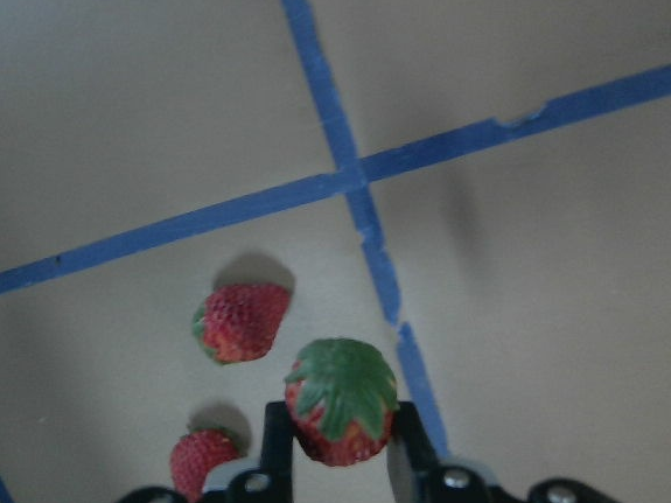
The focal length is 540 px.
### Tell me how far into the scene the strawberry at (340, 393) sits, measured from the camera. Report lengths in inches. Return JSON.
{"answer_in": 5.3}

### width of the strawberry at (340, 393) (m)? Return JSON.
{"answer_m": 0.029}

